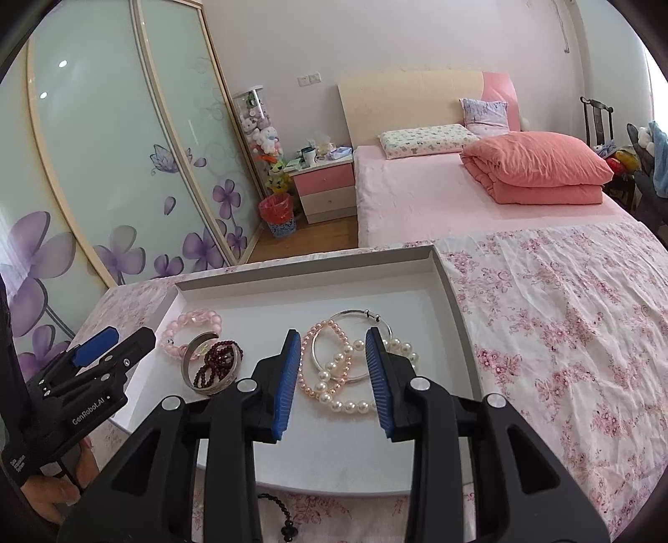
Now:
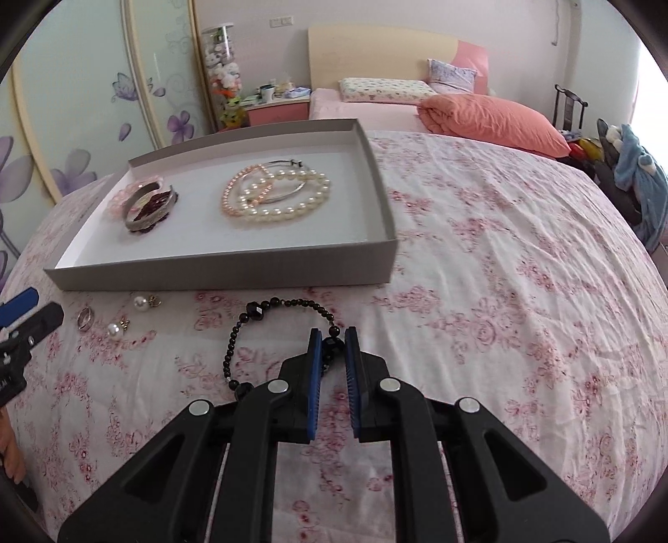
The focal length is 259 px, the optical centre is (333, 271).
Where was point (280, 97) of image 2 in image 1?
[323, 159]
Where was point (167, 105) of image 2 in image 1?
[210, 175]
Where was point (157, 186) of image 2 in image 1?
[215, 333]
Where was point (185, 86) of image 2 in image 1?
[226, 153]
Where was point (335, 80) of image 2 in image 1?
[374, 135]
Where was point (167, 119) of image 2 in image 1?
[212, 189]
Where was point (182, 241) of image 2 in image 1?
hidden
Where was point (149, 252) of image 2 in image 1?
hidden
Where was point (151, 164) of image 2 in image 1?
[203, 290]
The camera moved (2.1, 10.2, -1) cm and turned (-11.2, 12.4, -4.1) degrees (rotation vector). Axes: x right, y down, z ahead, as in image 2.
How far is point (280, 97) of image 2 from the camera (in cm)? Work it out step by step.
Match in image 1: (323, 159)
Lens distortion: too large to triangulate
Depth by eye ≈ 152.7 cm
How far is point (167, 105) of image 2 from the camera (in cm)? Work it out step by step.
Match in image 1: (210, 175)
Lens distortion: too large to triangulate
Depth by eye ≈ 111.9 cm
